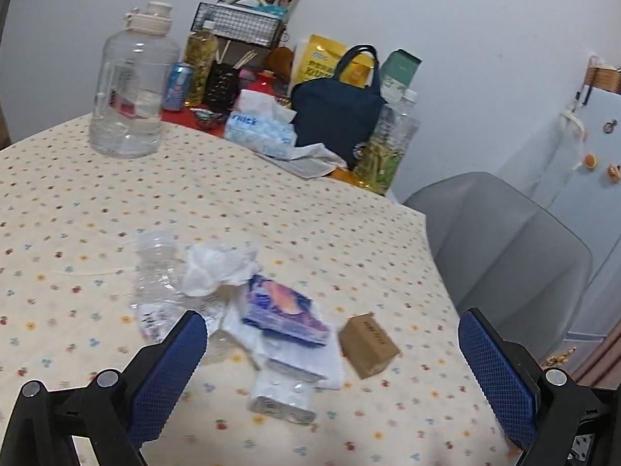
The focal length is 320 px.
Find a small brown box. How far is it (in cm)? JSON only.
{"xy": [368, 346], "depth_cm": 23.4}
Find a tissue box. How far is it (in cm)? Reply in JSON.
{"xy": [259, 131], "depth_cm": 56.1}
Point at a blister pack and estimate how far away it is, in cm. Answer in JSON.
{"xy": [285, 391], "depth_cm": 19.8}
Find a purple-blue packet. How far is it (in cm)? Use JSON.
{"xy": [285, 311], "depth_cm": 22.3}
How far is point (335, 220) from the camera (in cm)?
46.7
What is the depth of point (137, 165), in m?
0.373
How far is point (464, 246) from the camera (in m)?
0.667
